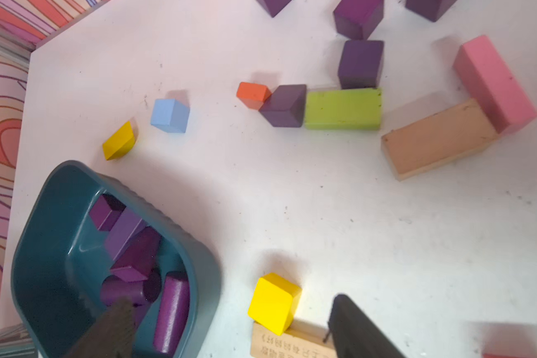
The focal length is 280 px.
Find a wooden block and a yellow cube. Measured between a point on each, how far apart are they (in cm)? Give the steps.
Wooden block: pixel (295, 352), depth ≈ 21.8 cm
Yellow cube: pixel (274, 304), depth ≈ 21.8 cm
Gap across the image ≈ 3.8 cm
Depth gap = 21.8 − 21.8 = 0.0 cm
Total distance = √(gap across the image² + depth gap²) = √(3.8² + 0.0²) = 3.8 cm
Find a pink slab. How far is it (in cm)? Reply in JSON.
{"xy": [495, 84], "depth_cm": 18.4}
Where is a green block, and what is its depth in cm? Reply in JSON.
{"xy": [342, 108], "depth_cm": 24.0}
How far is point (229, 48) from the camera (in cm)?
33.4
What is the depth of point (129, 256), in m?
0.288
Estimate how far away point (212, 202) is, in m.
0.298
